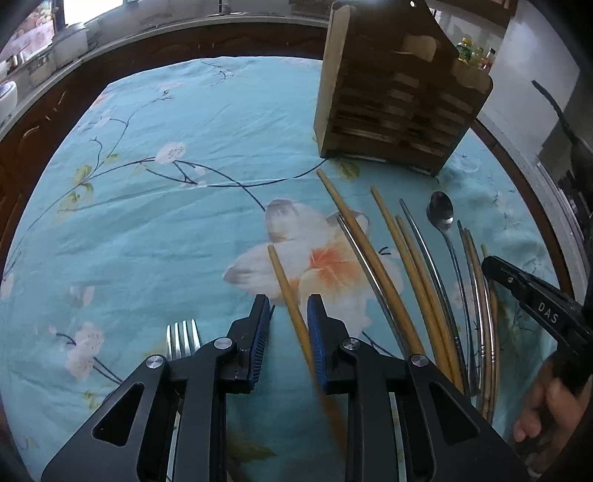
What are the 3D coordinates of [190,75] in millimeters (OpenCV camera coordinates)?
(-159, -282, 284)

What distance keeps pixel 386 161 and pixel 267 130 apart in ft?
0.40

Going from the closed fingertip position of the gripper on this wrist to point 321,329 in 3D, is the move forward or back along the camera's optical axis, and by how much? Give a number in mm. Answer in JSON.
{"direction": "back", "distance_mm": 41}

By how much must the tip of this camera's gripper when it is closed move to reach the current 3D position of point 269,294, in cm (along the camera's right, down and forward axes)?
(-0.9, -0.5, 0.0)

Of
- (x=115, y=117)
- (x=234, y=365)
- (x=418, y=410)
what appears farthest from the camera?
(x=115, y=117)

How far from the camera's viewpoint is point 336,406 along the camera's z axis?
102mm

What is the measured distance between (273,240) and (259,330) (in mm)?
69

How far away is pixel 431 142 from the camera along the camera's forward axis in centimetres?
17.4

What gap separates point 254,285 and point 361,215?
9.6 centimetres

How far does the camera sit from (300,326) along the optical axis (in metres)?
0.12

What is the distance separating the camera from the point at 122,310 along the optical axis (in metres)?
0.11

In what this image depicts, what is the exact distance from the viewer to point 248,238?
14.8 cm

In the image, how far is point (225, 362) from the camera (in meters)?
0.07

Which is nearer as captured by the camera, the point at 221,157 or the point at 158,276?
the point at 158,276

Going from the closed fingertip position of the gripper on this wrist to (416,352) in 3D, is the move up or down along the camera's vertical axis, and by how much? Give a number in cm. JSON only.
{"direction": "down", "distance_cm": 3.6}

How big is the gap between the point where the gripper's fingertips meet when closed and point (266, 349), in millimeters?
29

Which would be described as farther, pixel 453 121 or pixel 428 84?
pixel 453 121

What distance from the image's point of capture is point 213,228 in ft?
0.49

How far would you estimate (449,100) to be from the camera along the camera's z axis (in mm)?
128

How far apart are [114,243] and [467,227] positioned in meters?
0.32

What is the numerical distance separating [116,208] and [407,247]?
0.23 meters

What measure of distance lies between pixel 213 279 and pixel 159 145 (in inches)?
6.02

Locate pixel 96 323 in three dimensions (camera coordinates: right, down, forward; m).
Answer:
(-0.123, 0.052, 0.104)

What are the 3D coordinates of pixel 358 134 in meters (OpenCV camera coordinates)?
(0.064, -0.094, 0.175)

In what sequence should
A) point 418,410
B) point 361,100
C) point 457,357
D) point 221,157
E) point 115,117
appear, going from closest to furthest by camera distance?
point 418,410 → point 457,357 → point 361,100 → point 221,157 → point 115,117

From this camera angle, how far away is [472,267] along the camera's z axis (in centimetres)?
15.6

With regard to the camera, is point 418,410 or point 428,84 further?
point 428,84
